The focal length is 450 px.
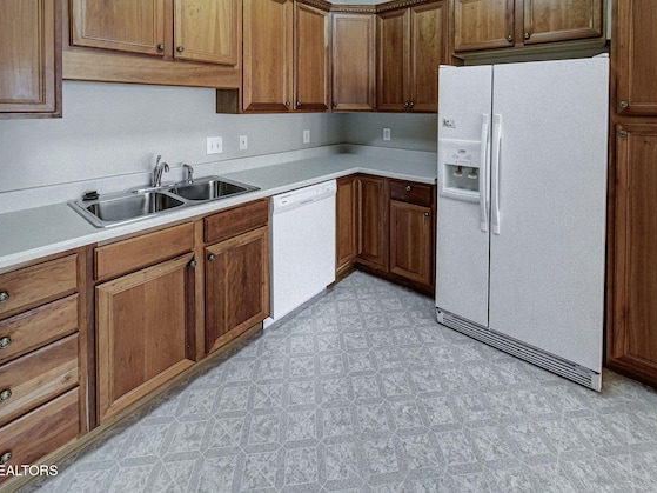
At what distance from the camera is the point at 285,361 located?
2.58m

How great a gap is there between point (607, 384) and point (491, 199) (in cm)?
114

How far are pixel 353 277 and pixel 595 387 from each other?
1973 mm

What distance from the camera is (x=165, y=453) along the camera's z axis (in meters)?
1.88

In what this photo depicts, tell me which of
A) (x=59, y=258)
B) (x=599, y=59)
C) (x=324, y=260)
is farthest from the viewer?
(x=324, y=260)

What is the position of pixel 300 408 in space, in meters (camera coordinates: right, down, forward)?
(-0.14, 0.79, 2.18)

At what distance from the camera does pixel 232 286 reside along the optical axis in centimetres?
251

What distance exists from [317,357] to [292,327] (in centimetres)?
41

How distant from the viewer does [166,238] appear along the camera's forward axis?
208 cm

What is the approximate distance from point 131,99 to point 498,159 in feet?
6.74

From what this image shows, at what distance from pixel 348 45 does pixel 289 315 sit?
7.07 ft

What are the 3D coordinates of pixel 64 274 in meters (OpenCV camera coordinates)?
(-0.99, 0.11, 1.68)

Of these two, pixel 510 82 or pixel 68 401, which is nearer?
pixel 68 401

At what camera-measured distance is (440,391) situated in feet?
7.60

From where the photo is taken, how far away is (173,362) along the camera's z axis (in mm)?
2226

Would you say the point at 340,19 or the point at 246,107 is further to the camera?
the point at 340,19

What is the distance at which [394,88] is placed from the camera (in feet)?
11.6

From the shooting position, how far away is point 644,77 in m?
2.07

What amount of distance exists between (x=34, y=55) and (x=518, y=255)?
2.40 m

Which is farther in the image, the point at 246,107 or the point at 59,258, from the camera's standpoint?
the point at 246,107

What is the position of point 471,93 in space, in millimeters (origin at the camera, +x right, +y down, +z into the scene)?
(812, -865, 2538)

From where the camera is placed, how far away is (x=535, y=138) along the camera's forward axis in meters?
2.31

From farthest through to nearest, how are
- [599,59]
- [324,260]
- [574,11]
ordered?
[324,260]
[574,11]
[599,59]
